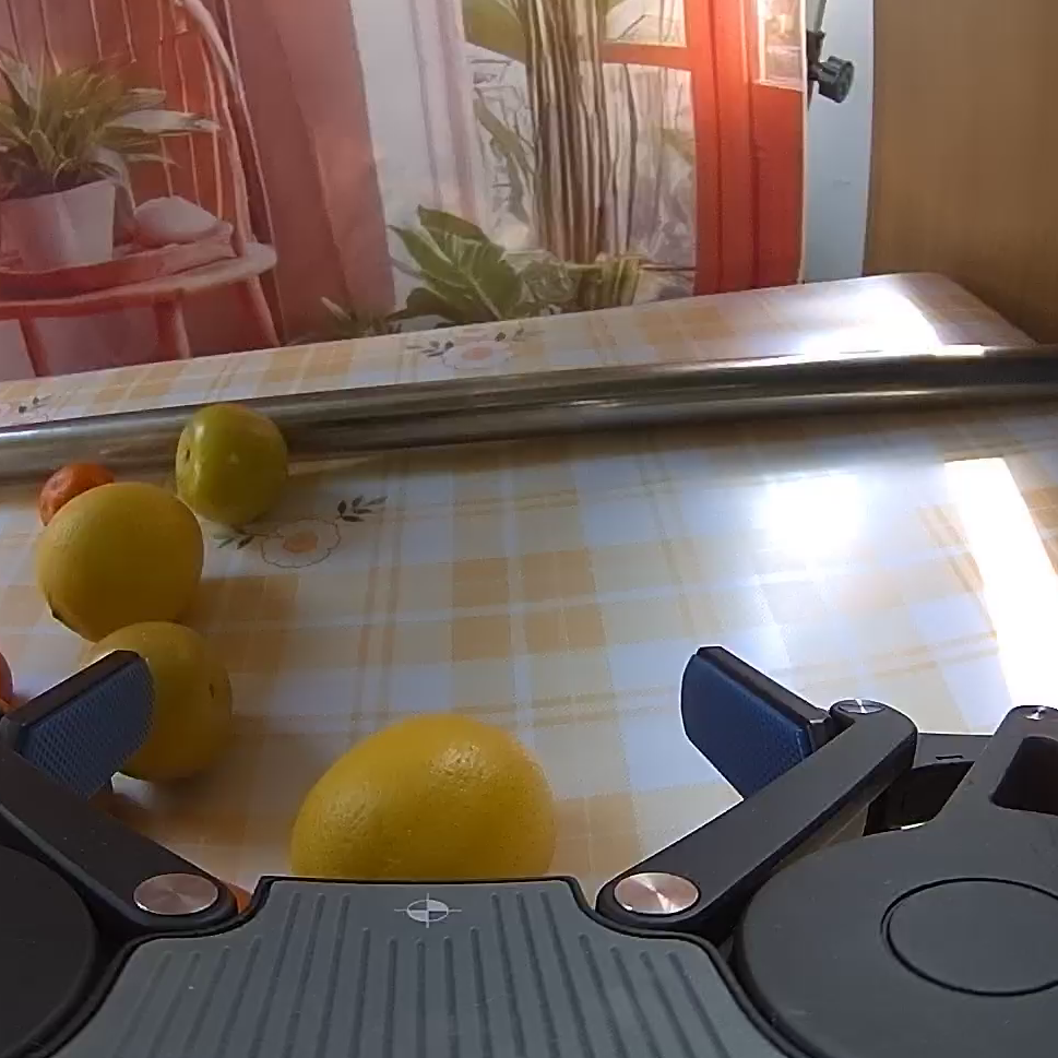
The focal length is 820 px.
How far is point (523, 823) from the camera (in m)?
0.159
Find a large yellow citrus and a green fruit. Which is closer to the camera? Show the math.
Large yellow citrus: at (425, 799), depth ≈ 15.5 cm
Green fruit: at (230, 462), depth ≈ 30.7 cm
Depths: 15.5 < 30.7
Answer: large yellow citrus
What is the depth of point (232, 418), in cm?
31.5
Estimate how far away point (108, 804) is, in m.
0.214
